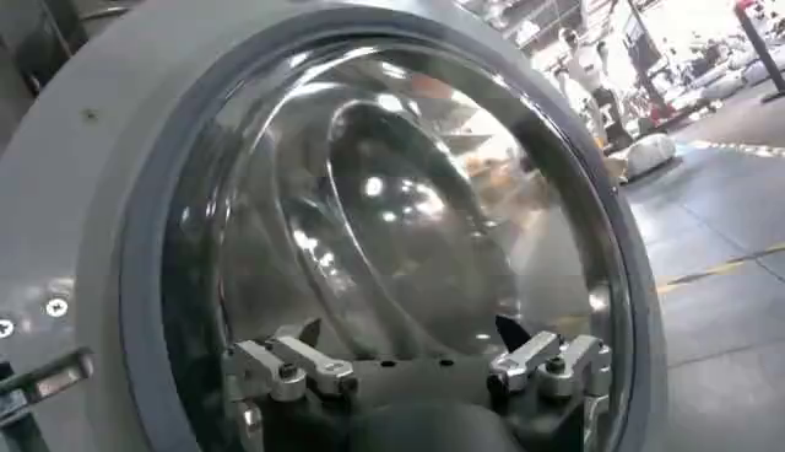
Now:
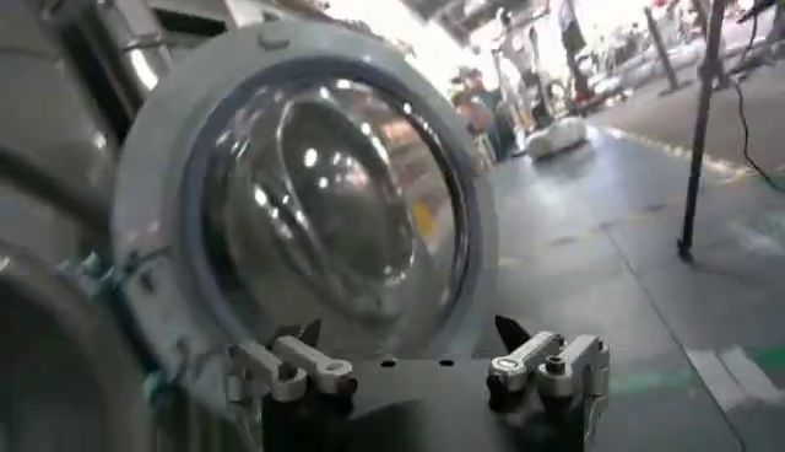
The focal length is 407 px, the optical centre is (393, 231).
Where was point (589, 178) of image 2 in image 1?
[695, 200]
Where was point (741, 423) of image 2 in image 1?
out of view
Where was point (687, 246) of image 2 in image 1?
out of view
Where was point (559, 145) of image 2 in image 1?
[644, 166]
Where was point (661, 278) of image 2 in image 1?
out of view
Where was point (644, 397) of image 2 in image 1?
out of view
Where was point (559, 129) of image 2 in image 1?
[643, 147]
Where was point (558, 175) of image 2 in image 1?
[650, 199]
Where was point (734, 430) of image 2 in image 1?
out of view
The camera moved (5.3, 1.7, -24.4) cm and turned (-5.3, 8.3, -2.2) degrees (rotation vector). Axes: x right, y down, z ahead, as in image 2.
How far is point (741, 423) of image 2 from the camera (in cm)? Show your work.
In image 1: out of view, so can't triangulate
Estimated depth ≈ 64.0 cm
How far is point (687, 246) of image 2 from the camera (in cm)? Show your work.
In image 1: out of view, so can't triangulate
Estimated depth ≈ 124.0 cm
